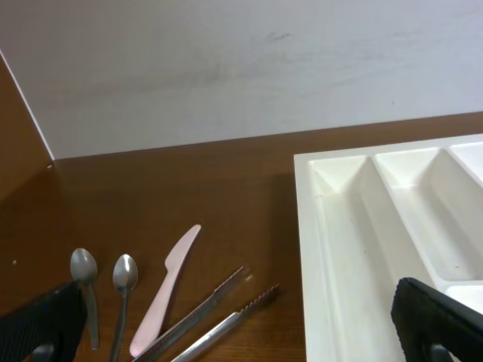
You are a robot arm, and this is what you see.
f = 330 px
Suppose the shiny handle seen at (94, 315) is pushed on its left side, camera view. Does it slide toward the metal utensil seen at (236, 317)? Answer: yes
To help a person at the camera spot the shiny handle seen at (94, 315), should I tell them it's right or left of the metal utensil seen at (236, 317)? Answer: left
